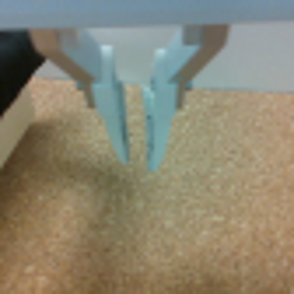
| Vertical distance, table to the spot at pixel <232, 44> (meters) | 0.05 |
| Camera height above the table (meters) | 0.24 |
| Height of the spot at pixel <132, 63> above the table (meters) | 0.03 |
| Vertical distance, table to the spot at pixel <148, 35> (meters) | 0.06 |
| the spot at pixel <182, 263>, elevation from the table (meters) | 0.00 |
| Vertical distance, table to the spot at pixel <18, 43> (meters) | 0.16 |
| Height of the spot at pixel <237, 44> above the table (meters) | 0.06 |
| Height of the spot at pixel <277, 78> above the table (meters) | 0.02 |
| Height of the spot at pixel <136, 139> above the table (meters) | 0.00 |
